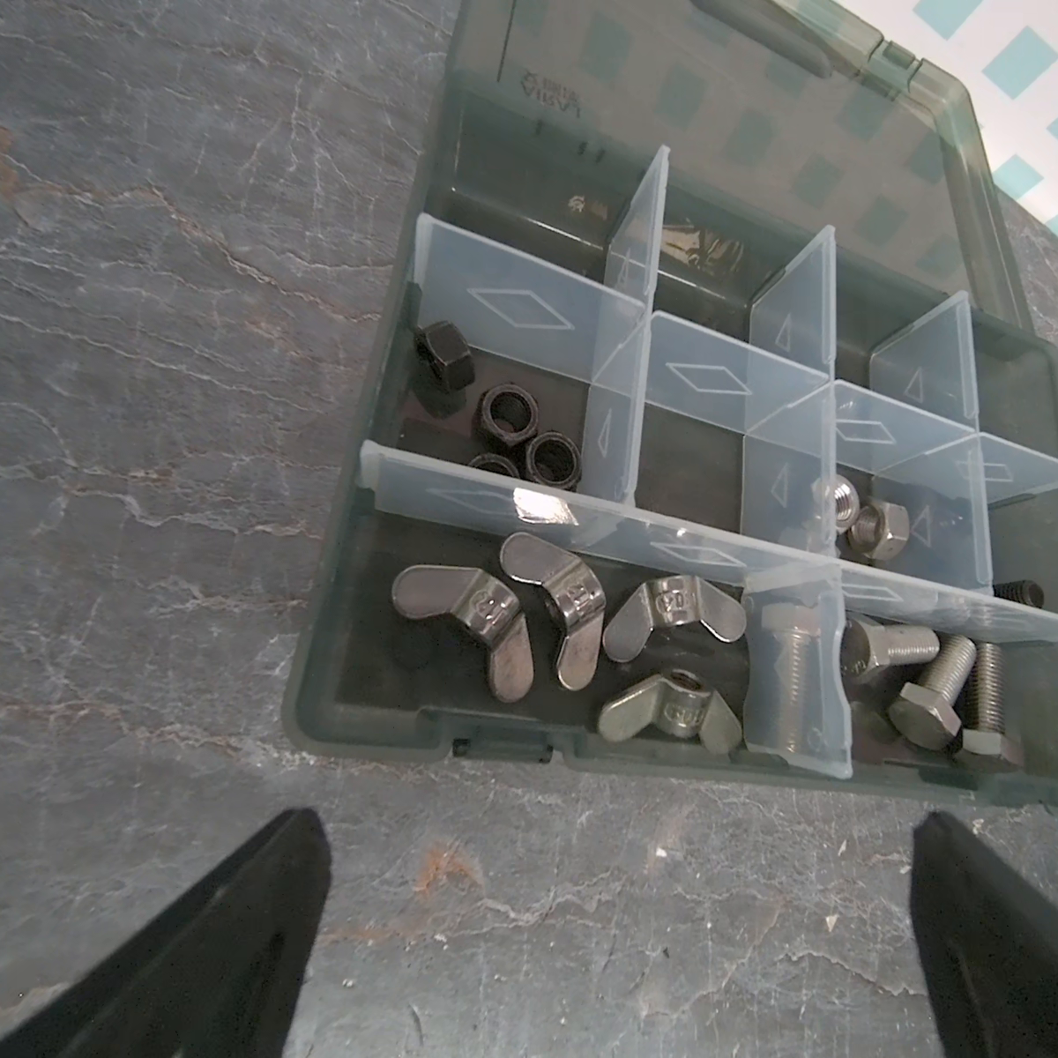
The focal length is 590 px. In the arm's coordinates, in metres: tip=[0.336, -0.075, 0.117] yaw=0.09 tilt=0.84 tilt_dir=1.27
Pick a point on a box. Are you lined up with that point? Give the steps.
Box: at (340, 697)
Spot straight below the gripper: (473, 776)
Offset right in the image ≈ -0.042 m
Offset up in the image ≈ 0.023 m
Image right, in the arm's axes = (cos(yaw), sin(yaw)) = (cos(0.09), sin(0.09)) = (0.996, 0.090)
Image up, in the arm's axes = (-sin(yaw), cos(yaw)) = (-0.090, 0.996)
Move = offset right × image right + offset up × image up = -0.042 × (0.996, 0.090) + 0.023 × (-0.090, 0.996) = (-0.044, 0.019) m
Target = tip + move = (0.336, -0.075) + (-0.044, 0.019) = (0.292, -0.056) m
Distance to move = √((-0.044)² + 0.019²) = 0.048 m
Lined up (within 0.02 m)? 0.048 ≥ 0.02, so no
